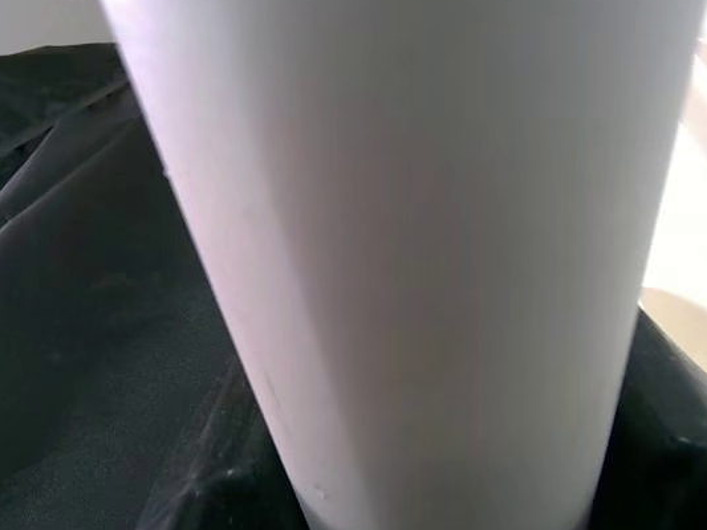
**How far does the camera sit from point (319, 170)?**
It's 4.4 cm away.

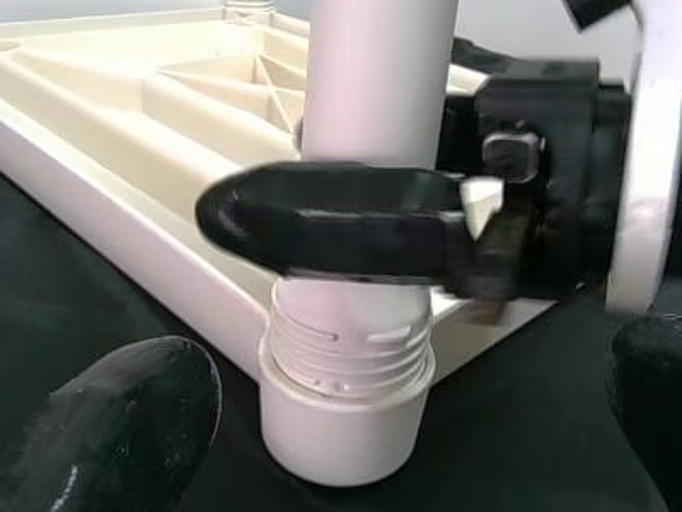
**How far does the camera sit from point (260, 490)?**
It's 18.7 cm away.

